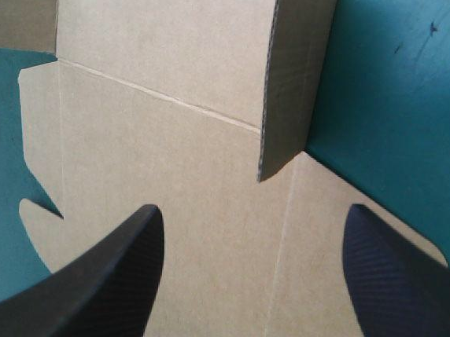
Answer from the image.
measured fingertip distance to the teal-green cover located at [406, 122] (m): 0.124
